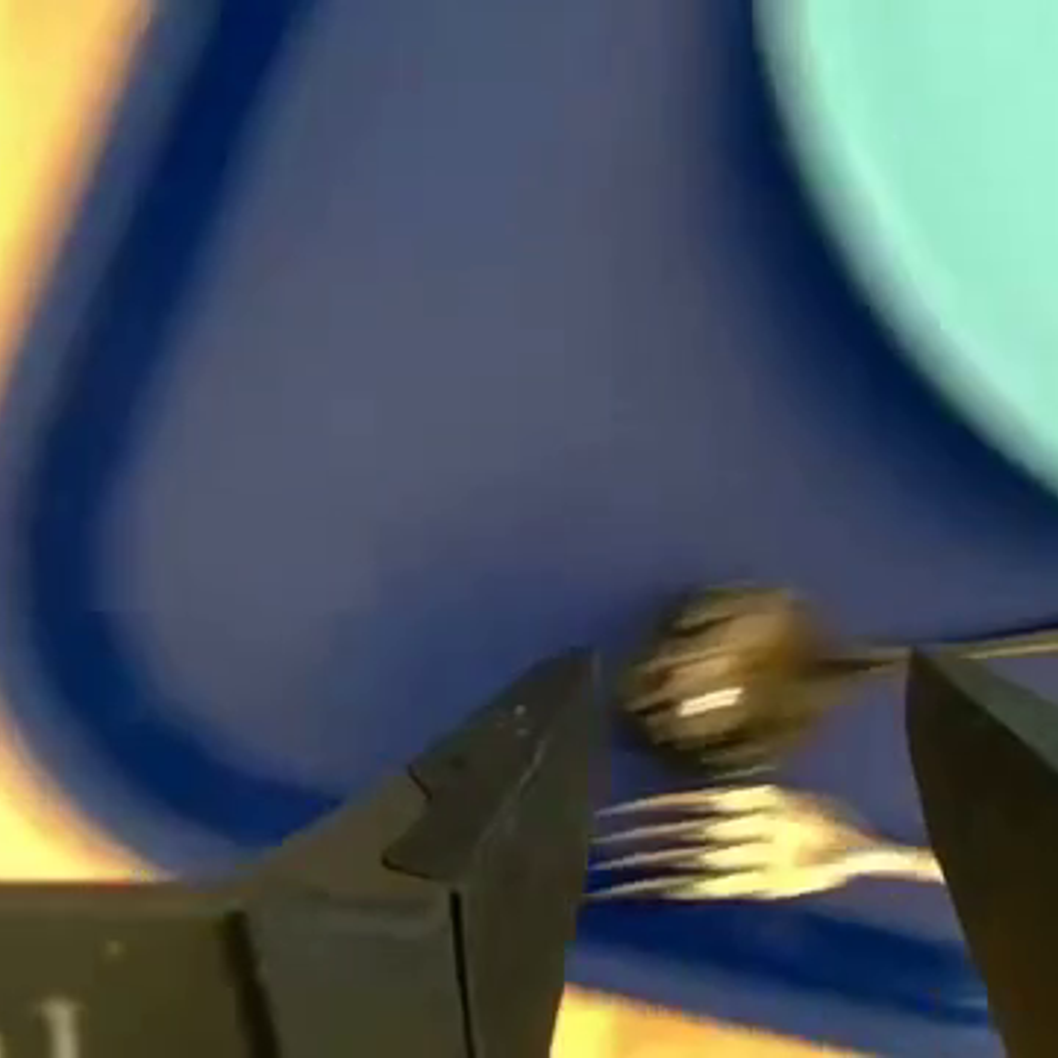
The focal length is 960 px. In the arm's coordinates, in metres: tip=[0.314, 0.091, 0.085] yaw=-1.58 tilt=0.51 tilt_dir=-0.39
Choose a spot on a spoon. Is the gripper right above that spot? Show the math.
Spoon: pixel (739, 674)
Spot straight below the gripper: (633, 685)
Error right in the picture ≈ 0.020 m
Error up in the picture ≈ 0.002 m
Picture right, in the arm's axes = (cos(yaw), sin(yaw)) = (cos(-1.58), sin(-1.58)) = (-0.009, -1.000)
Picture up, in the arm's axes = (-sin(yaw), cos(yaw)) = (1.000, -0.009)
Move = error right × picture right + error up × picture up = 0.020 × (-0.009, -1.000) + 0.002 × (1.000, -0.009) = (0.002, -0.020) m
Goal = tip + move = (0.314, 0.091) + (0.002, -0.020) = (0.316, 0.071) m
Length of the move = √(0.002² + (-0.020)²) = 0.02010 m
Lined up (within 0.02 m)? 0.02010 ≥ 0.02, so no
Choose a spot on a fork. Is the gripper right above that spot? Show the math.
Fork: pixel (727, 841)
Spot straight below the gripper: (633, 685)
Error right in the picture ≈ 0.020 m
Error up in the picture ≈ -0.032 m
Picture right, in the arm's axes = (cos(yaw), sin(yaw)) = (cos(-1.58), sin(-1.58)) = (-0.009, -1.000)
Picture up, in the arm's axes = (-sin(yaw), cos(yaw)) = (1.000, -0.009)
Move = error right × picture right + error up × picture up = 0.020 × (-0.009, -1.000) + (-0.032) × (1.000, -0.009) = (-0.032, -0.020) m
Goal = tip + move = (0.314, 0.091) + (-0.032, -0.020) = (0.282, 0.071) m
Length of the move = √((-0.032)² + (-0.020)²) = 0.038 m
Lined up (within 0.02 m)? 0.038 ≥ 0.02, so no
